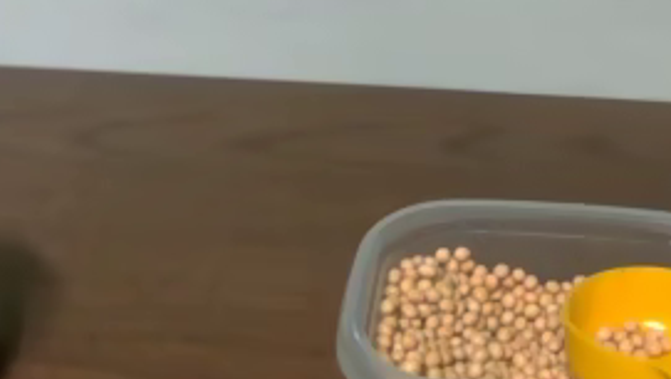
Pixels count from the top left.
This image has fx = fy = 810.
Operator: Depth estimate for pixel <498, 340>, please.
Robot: 11.4 inches
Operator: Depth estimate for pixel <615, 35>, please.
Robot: 22.6 inches
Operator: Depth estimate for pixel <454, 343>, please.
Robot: 11.4 inches
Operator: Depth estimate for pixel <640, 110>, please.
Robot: 22.8 inches
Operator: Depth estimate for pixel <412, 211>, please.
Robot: 12.7 inches
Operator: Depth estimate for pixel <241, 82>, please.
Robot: 24.9 inches
